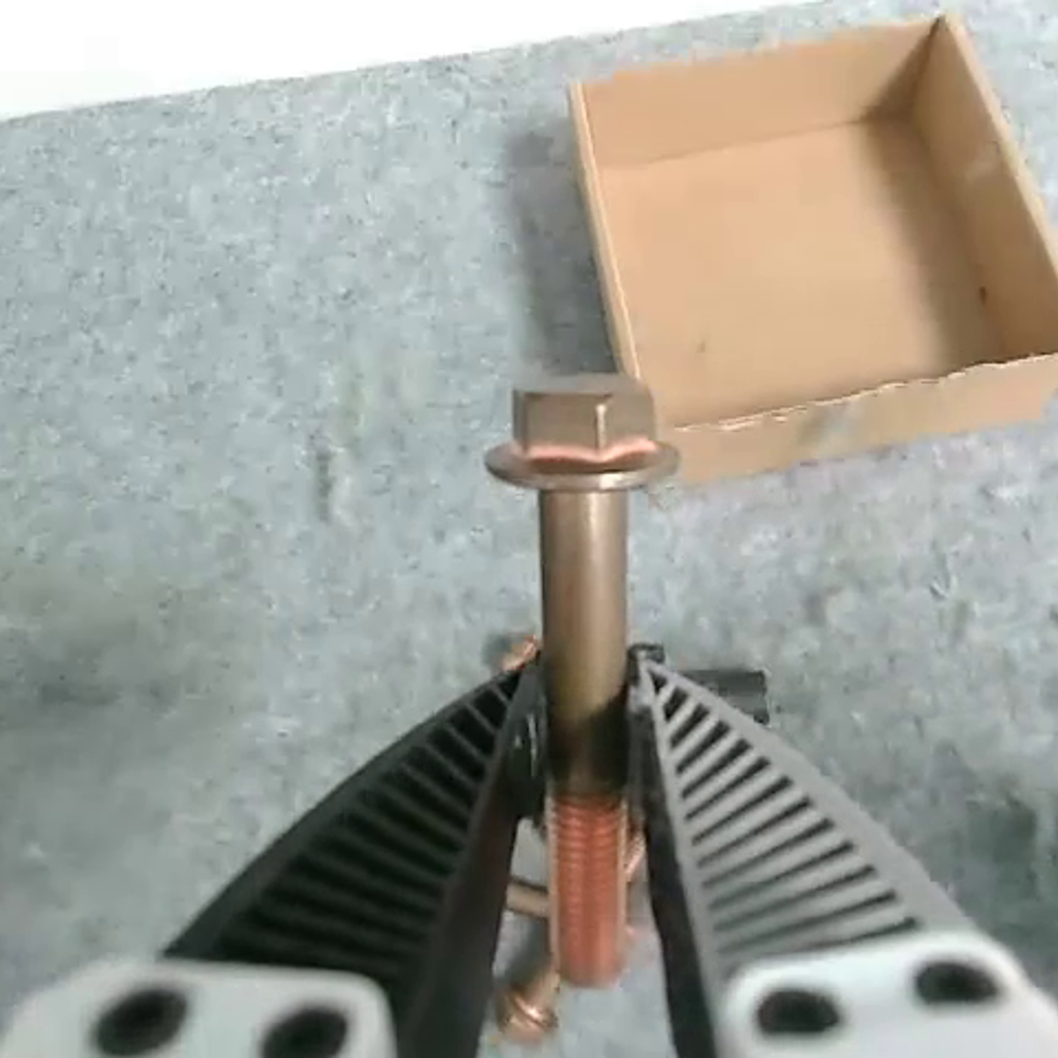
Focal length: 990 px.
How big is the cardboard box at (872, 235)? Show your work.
Physical size ≈ 15.2 cm
Endpoints: (601, 289), (1038, 202)
Size in pixels = √((1038 − 601)² + (289 − 202)²) = 446 px
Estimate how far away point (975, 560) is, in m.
0.349
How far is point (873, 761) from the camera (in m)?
0.325
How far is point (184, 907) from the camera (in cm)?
32.4
